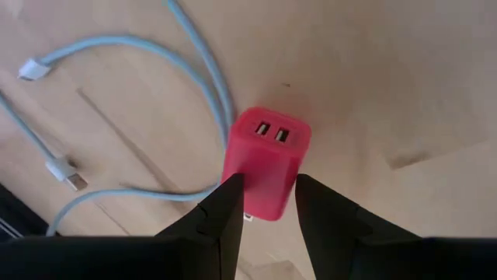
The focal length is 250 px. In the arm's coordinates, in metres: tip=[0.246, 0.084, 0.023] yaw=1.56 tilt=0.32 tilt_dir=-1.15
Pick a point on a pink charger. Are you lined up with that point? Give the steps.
Pink charger: pixel (266, 162)
Spot straight below the gripper: (273, 186)
Offset right in the picture ≈ -0.002 m
Offset up in the picture ≈ 0.014 m
Picture right, in the arm's axes = (cos(yaw), sin(yaw)) = (cos(1.56), sin(1.56)) = (0.011, 1.000)
Picture up, in the arm's axes = (-sin(yaw), cos(yaw)) = (-1.000, 0.011)
Move = offset right × picture right + offset up × picture up = -0.002 × (0.011, 1.000) + 0.014 × (-1.000, 0.011) = (-0.014, -0.002) m
Goal = tip + move = (0.246, 0.084) + (-0.014, -0.002) = (0.232, 0.082) m
Length of the move = √((-0.014)² + (-0.002)²) = 0.014 m
Lined up (within 0.02 m)? 0.014 < 0.02, so yes
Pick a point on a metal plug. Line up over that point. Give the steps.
Metal plug: pixel (65, 171)
Spot straight below the gripper: (273, 186)
Offset right in the picture ≈ -0.167 m
Offset up in the picture ≈ -0.040 m, ignoring height (the point only appears above the landing spot because of the viewpoint)
Picture right, in the arm's axes = (cos(yaw), sin(yaw)) = (cos(1.56), sin(1.56)) = (0.011, 1.000)
Picture up, in the arm's axes = (-sin(yaw), cos(yaw)) = (-1.000, 0.011)
Move = offset right × picture right + offset up × picture up = -0.167 × (0.011, 1.000) + (-0.040) × (-1.000, 0.011) = (0.038, -0.167) m
Goal = tip + move = (0.246, 0.084) + (0.038, -0.167) = (0.284, -0.083) m
Length of the move = √(0.038² + (-0.167)²) = 0.171 m
Already lined up (within 0.02 m)? 0.171 ≥ 0.02, so no
